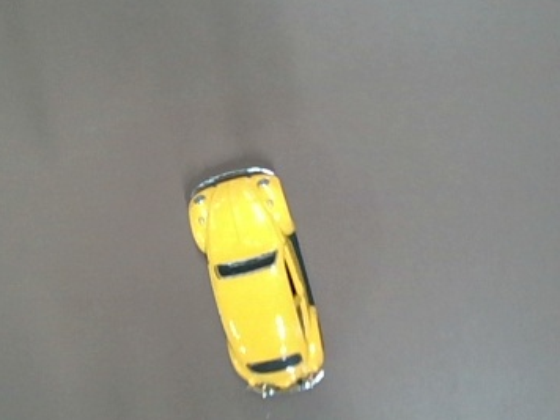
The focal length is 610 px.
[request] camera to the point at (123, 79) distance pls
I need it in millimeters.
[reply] Roughly 295 mm from the viewpoint.
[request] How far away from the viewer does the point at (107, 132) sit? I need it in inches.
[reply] Its depth is about 11.8 in.
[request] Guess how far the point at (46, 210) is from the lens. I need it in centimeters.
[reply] 30.6 cm.
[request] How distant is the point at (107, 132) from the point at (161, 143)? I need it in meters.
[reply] The distance is about 0.027 m.
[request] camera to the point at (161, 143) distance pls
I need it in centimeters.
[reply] That's 29.9 cm.
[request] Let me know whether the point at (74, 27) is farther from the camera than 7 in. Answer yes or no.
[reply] Yes.
